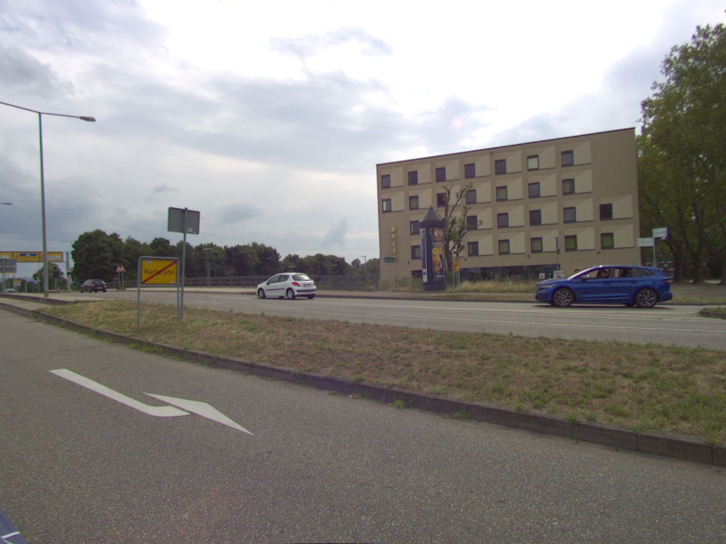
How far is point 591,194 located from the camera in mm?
45698

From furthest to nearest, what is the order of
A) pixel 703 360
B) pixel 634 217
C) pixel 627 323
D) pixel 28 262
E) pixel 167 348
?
pixel 28 262 → pixel 634 217 → pixel 627 323 → pixel 167 348 → pixel 703 360

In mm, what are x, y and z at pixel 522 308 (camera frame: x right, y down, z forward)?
(6151, 1355, 17982)

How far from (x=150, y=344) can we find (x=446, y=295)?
2014 centimetres

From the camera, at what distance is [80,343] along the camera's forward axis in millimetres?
10239

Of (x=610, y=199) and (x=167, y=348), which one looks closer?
(x=167, y=348)

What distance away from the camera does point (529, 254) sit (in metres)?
47.6

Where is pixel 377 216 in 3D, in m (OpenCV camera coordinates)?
(1.61, -6.32, 52.99)

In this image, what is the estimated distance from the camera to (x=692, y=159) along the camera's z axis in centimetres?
3891

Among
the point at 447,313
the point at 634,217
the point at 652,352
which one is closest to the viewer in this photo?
the point at 652,352

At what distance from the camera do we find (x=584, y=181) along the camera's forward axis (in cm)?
4600

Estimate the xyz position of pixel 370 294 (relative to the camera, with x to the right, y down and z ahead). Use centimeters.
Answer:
(41, 140, 2853)

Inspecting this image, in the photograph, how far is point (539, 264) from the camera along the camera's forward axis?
47.3m

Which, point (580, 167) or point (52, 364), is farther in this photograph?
point (580, 167)

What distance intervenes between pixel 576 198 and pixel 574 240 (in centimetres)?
404

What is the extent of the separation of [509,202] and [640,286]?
106ft

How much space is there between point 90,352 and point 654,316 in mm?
14498

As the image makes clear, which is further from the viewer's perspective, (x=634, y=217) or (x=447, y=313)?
(x=634, y=217)

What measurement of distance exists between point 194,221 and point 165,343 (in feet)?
12.5

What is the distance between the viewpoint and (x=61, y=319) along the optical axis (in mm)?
14133

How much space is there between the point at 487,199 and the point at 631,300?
33.0 meters

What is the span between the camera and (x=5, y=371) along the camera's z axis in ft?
23.0

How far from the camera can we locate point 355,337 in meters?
8.22
